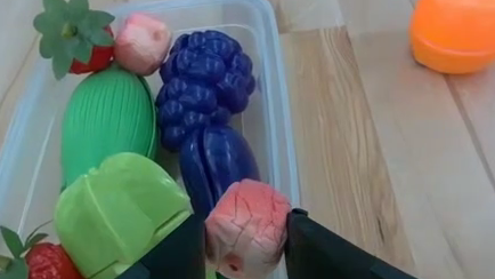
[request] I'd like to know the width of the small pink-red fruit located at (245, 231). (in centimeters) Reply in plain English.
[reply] The estimated width of the small pink-red fruit located at (245, 231) is 2.2 centimeters.
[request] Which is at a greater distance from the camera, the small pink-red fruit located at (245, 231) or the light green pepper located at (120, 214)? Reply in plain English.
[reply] Between the light green pepper located at (120, 214) and the small pink-red fruit located at (245, 231), the one that lies farther from the camera is the light green pepper.
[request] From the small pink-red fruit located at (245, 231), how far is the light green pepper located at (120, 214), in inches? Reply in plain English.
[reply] The distance of the small pink-red fruit located at (245, 231) from the light green pepper located at (120, 214) is about 1.9 inches.
